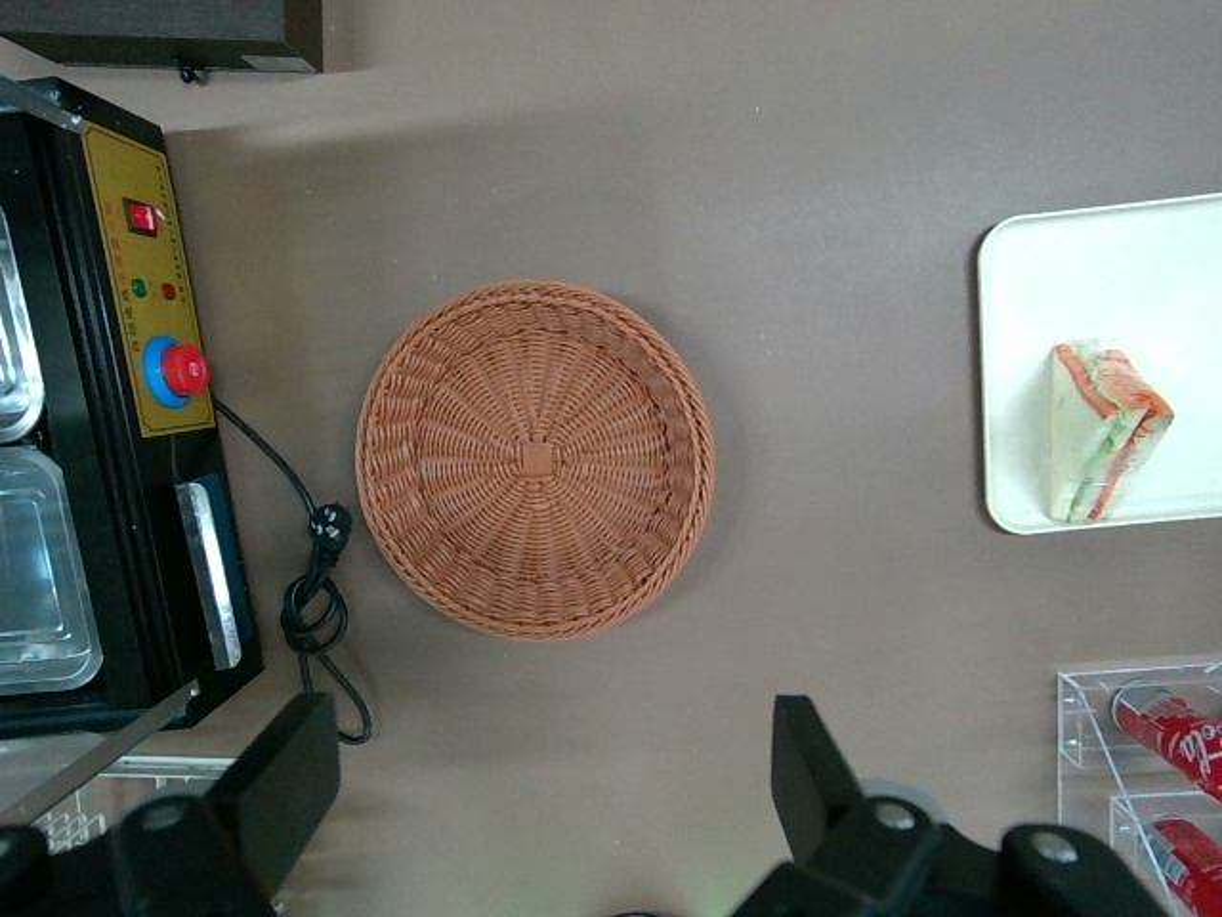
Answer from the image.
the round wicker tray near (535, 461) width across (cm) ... 28.9
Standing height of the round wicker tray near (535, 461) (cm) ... 5.8
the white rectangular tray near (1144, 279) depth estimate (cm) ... 60.4
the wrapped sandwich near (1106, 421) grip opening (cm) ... 8.7
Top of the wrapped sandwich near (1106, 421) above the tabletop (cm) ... 11.1
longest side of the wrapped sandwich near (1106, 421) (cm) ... 13.2
